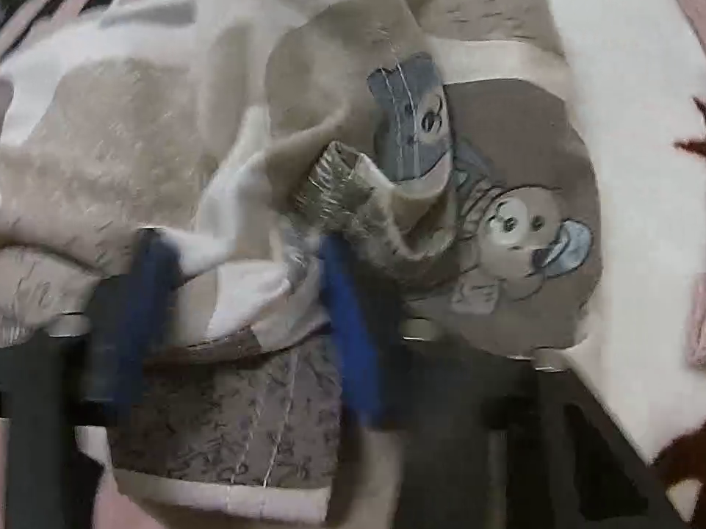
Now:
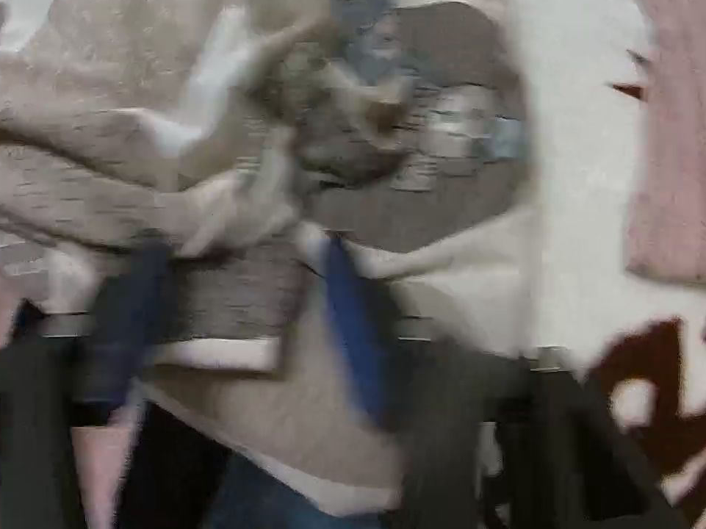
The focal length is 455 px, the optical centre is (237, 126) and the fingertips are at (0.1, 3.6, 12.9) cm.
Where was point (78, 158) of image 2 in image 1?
[90, 266]
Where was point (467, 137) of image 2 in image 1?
[530, 249]
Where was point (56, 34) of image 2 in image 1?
[64, 122]
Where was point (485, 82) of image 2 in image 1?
[550, 183]
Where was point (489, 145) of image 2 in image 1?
[554, 256]
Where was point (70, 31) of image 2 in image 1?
[79, 119]
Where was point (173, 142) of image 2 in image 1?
[193, 258]
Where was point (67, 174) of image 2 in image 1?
[80, 283]
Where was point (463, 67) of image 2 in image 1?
[525, 164]
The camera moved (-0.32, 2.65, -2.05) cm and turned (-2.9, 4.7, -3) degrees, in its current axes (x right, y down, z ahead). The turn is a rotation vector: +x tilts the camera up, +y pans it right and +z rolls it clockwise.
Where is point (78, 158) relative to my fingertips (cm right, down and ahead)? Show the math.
In image 1: (90, 266)
Lens distortion: too large to triangulate
Depth by eye ≈ 13.7 cm
Right of the camera ≈ -5.0 cm
Down from the camera ≈ 1.0 cm
Offset = (right, down, depth) - fingertips = (-5.0, 1.0, 13.7) - (0.1, 3.6, 12.9) = (-5.1, -2.6, 0.8) cm
Is that point where the fingertips would close? no
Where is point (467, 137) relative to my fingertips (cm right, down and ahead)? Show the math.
In image 1: (530, 249)
Lens distortion: too large to triangulate
Depth by eye ≈ 12.2 cm
Right of the camera ≈ 6.8 cm
Down from the camera ≈ 0.3 cm
Offset = (right, down, depth) - fingertips = (6.8, 0.3, 12.2) - (0.1, 3.6, 12.9) = (6.7, -3.3, -0.7) cm
Is that point where the fingertips would close? no
